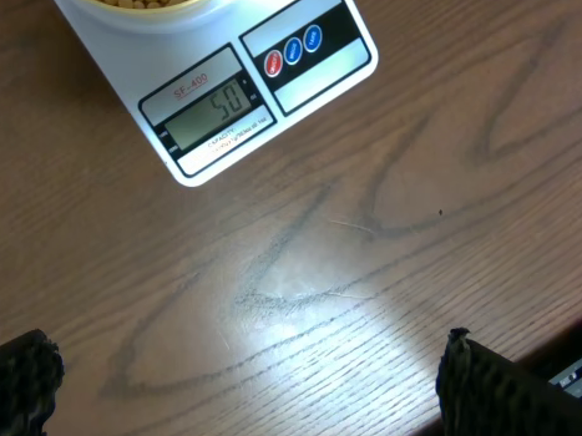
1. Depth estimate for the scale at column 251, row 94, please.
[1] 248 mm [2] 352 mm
1
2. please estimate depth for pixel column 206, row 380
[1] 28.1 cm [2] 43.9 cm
1
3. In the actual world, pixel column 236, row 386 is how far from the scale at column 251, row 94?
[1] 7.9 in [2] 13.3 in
1
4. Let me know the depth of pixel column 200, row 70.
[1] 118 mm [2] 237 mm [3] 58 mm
2
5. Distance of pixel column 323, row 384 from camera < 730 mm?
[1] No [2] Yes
2
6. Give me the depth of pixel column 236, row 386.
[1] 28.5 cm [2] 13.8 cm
1
